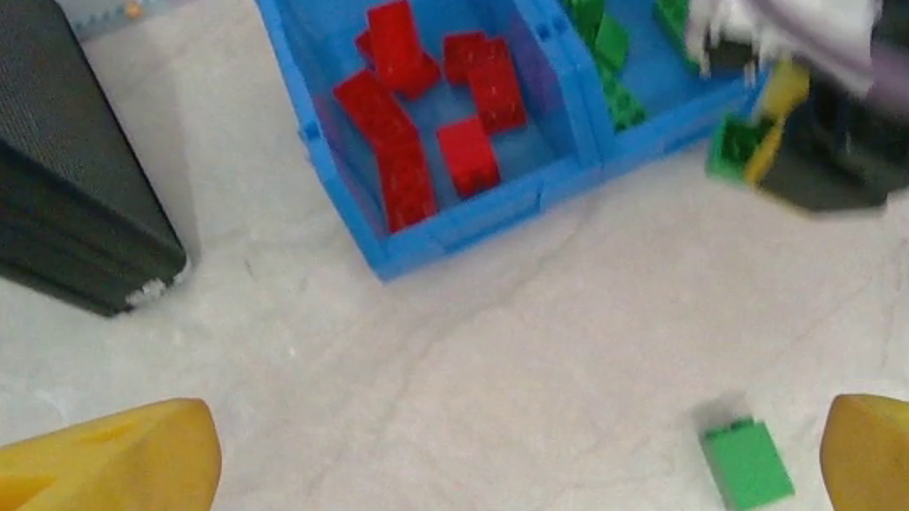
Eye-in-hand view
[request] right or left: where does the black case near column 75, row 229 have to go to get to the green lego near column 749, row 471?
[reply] Right
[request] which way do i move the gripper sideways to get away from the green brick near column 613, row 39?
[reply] Left
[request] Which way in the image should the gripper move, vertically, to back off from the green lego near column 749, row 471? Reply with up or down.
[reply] Up
